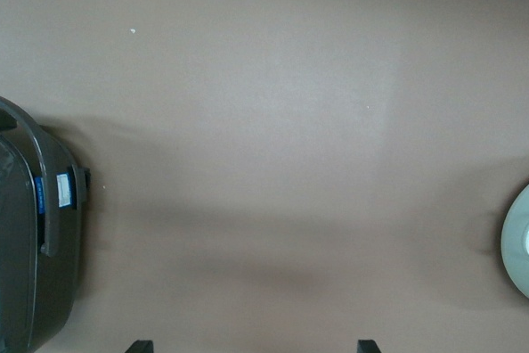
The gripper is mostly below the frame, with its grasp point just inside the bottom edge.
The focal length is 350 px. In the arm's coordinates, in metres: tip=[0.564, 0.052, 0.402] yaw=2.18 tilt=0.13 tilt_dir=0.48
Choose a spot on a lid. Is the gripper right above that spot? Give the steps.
Lid: at (12, 197)
Where the gripper would land: (275, 201)
Offset right in the picture ≈ -0.308 m
Offset up in the picture ≈ 0.038 m
Picture right, in the arm's axes = (cos(yaw), sin(yaw)) = (cos(2.18), sin(2.18)) = (-0.572, 0.820)
Picture up, in the arm's axes = (-sin(yaw), cos(yaw)) = (-0.820, -0.572)
Move = offset right * picture right + offset up * picture up = -0.308 * (-0.572, 0.820) + 0.038 * (-0.820, -0.572) = (0.145, -0.274) m
Target = tip + move = (0.564, 0.052) + (0.145, -0.274) = (0.709, -0.222) m
Length of the move = sqrt(0.145^2 + (-0.274)^2) = 0.310 m
Lined up (within 0.02 m)? 0.310 >= 0.02, so no
